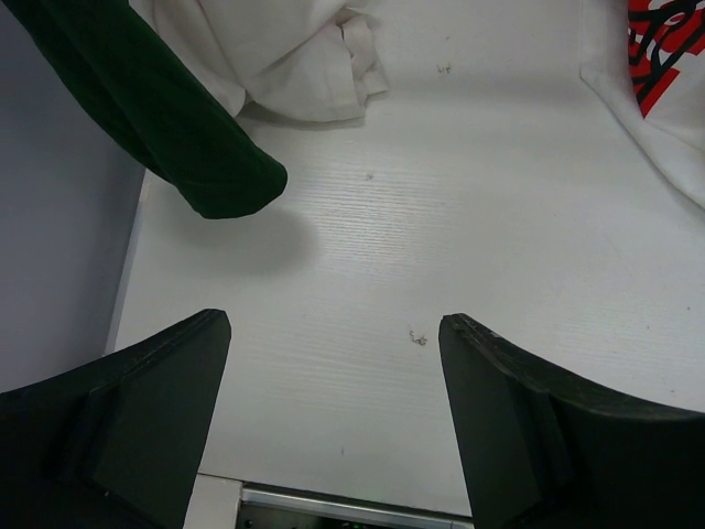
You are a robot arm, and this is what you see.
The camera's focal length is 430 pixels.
Which is closer to the camera if you compare point column 166, row 421 and point column 72, row 354?
Depth-wise, of point column 166, row 421 and point column 72, row 354, the nearer is point column 166, row 421.
Can you measure point column 588, row 76 to point column 72, row 354?
In the real scene, point column 588, row 76 and point column 72, row 354 are separated by 22.0 inches, point to point.
What's the distance between point column 174, row 259 and point column 166, row 421?
The direct distance between point column 174, row 259 and point column 166, row 421 works out to 13.8 inches.
Range to point column 675, row 201?
In camera coordinates, point column 675, row 201 has a depth of 15.3 inches.
camera to point column 588, row 76 distance pls
Point column 588, row 76 sits 16.4 inches from the camera.
